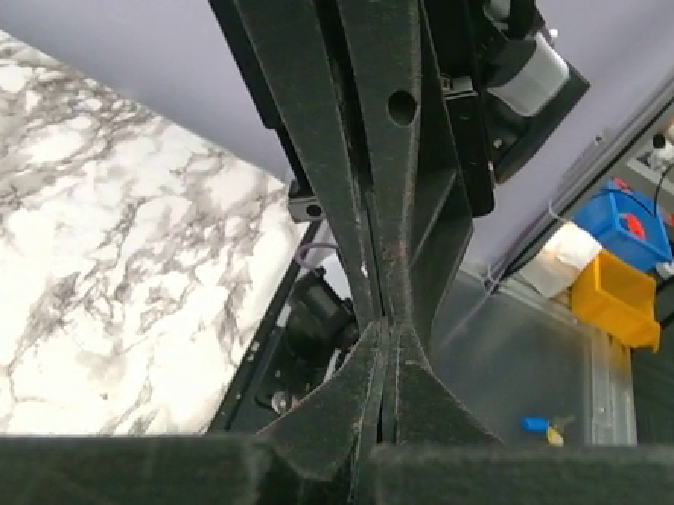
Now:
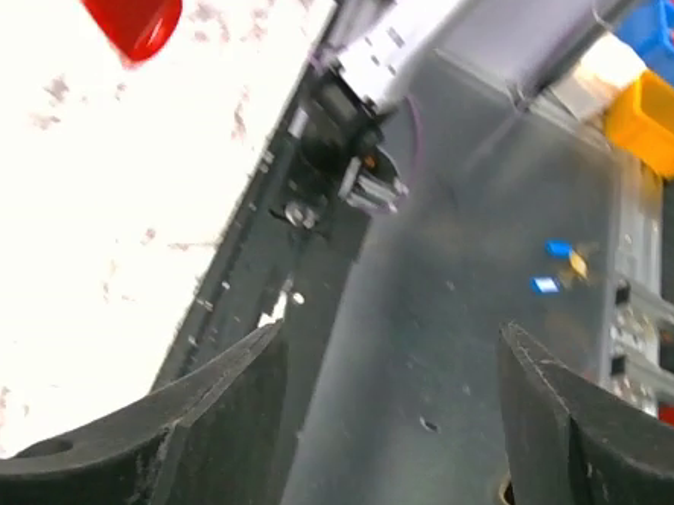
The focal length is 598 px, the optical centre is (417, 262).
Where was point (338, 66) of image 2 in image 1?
[320, 268]
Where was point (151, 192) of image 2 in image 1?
[144, 386]
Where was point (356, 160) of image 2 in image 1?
[339, 350]
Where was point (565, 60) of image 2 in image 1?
[528, 247]
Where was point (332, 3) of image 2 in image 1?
hidden
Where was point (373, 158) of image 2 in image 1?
[355, 345]
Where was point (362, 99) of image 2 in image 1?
[343, 299]
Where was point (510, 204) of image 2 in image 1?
[486, 382]
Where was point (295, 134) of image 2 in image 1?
[281, 325]
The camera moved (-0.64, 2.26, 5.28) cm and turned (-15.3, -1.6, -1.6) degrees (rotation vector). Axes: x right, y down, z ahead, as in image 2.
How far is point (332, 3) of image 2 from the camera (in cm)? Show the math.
Same point in image 1: hidden, so can't triangulate
Depth by eye ≈ 81.5 cm
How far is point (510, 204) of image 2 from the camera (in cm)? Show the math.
Same point in image 1: (486, 382)
Lens distortion: small
Without the rotation = (486, 382) rotated by (15.3, 1.6, 1.6) degrees = (501, 223)
Disparity in y = 223 - 204 = 19 px
Pixels from centre = 223 - 262 = -39 px
Depth = (focal length · move down - pixels from centre · move ahead) / disparity = (598 · 2.26 - (-39) · 5.28) / 19 = (1351.48 - (-205.92)) / 19 = 1557.4 / 19 = 82.0 cm
